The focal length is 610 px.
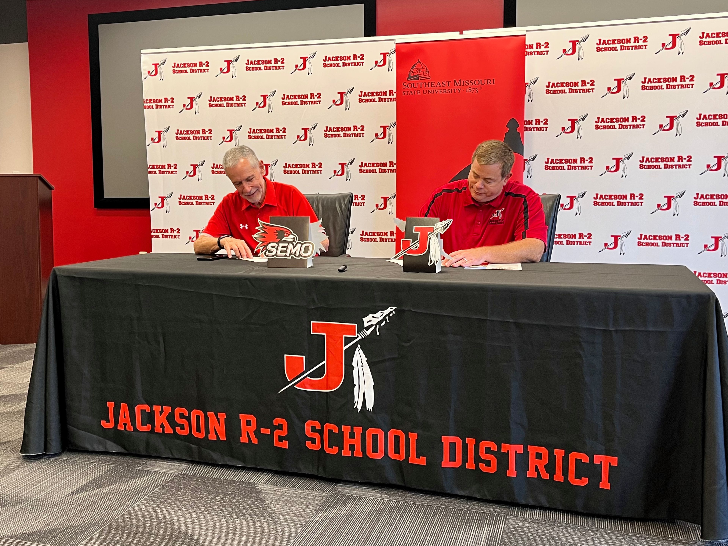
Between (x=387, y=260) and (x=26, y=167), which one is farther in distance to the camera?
(x=26, y=167)

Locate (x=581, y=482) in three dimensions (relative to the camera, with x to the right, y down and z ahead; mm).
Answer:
(588, 567, 1647)

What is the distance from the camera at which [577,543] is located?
5.01ft

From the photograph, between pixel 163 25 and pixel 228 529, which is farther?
pixel 163 25

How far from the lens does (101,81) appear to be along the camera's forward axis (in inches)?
188

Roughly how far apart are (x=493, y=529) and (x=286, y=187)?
173 cm

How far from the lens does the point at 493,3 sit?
159 inches

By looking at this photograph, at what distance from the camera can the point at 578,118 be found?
12.2ft

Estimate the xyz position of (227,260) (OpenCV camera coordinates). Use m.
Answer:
(-0.51, -0.05, 2.28)

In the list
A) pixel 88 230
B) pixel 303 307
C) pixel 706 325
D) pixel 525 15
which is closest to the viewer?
pixel 706 325

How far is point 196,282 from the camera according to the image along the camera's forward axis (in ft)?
6.35

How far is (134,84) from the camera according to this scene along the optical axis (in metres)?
4.71

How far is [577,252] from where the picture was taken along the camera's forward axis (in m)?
3.79

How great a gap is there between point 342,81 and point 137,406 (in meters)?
2.71

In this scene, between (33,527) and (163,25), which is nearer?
(33,527)

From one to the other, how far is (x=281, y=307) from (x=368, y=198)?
2.30m

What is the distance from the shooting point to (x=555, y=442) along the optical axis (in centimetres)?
166

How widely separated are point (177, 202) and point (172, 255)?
1957 millimetres

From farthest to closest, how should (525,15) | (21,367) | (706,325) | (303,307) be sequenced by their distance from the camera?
(525,15) > (21,367) > (303,307) > (706,325)

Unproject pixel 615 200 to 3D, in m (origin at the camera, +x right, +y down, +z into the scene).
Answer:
(1.51, -0.44, 3.67)

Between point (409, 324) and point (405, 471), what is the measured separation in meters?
0.44

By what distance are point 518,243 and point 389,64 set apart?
2.15 metres

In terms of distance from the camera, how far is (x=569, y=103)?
3.71 meters
